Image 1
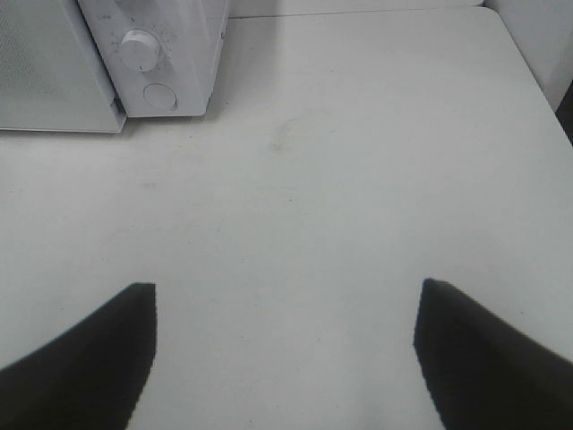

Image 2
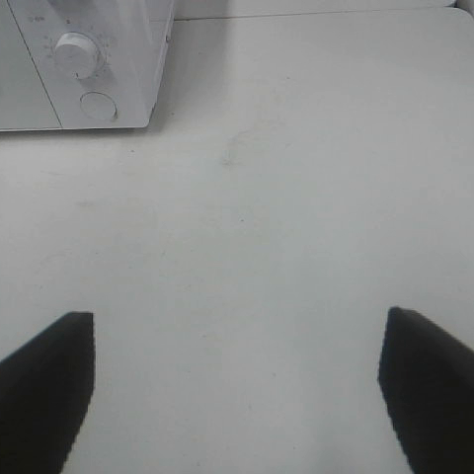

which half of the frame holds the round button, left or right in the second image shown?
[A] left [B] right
A
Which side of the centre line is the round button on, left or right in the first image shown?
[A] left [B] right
A
